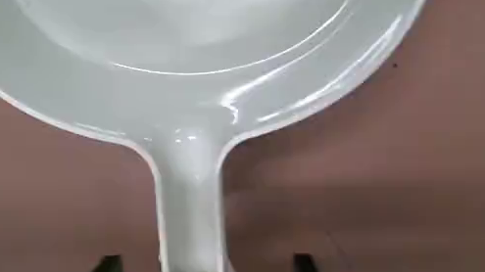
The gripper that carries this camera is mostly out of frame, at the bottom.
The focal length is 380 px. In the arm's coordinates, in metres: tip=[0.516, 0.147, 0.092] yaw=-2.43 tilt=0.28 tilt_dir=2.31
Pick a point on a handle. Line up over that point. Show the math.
Handle: pixel (185, 161)
Spot straight below the gripper: (210, 264)
Gap right in the image ≈ -0.011 m
Gap up in the image ≈ 0.037 m
Image right, in the arm's axes = (cos(yaw), sin(yaw)) = (cos(-2.43), sin(-2.43)) = (-0.757, -0.653)
Image up, in the arm's axes = (-sin(yaw), cos(yaw)) = (0.653, -0.757)
Move = gap right × image right + gap up × image up = -0.011 × (-0.757, -0.653) + 0.037 × (0.653, -0.757) = (0.032, -0.021) m
Target = tip + move = (0.516, 0.147) + (0.032, -0.021) = (0.548, 0.126) m
Length of the move = √(0.032² + (-0.021)²) = 0.038 m
Already lined up (within 0.02 m)? 0.038 ≥ 0.02, so no
